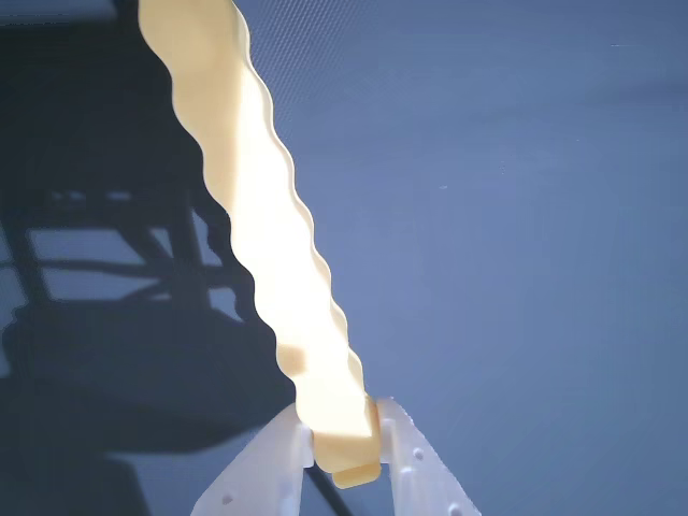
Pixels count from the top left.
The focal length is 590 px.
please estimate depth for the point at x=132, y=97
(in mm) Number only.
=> 134
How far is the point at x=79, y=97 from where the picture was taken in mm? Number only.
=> 133
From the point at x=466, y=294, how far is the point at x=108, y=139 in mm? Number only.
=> 103
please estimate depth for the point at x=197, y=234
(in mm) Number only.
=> 145
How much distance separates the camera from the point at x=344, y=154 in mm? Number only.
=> 143
